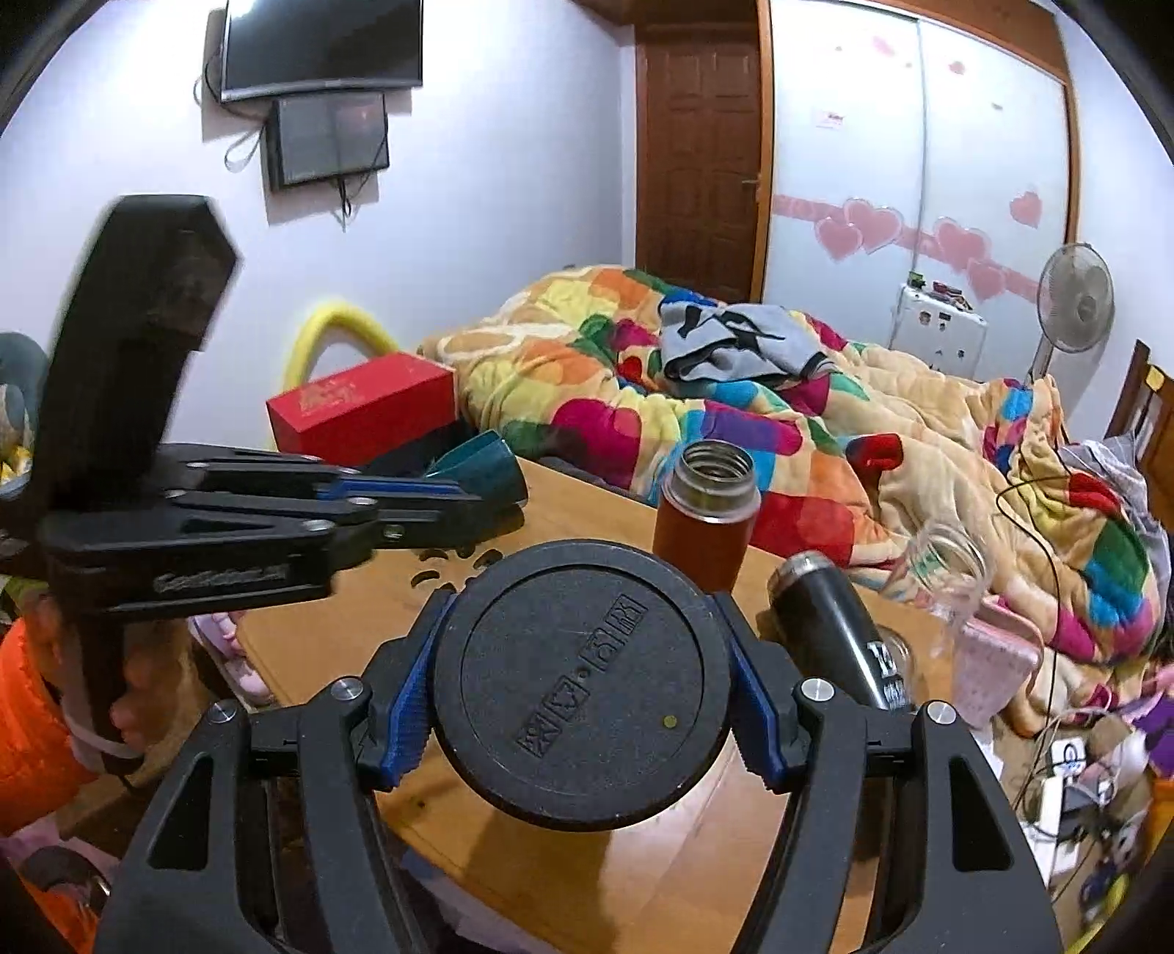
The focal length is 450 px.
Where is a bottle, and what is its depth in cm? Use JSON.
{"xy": [711, 498], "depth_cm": 23.7}
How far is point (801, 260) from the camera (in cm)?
174.4
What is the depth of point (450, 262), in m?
1.603
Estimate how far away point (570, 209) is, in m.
2.138
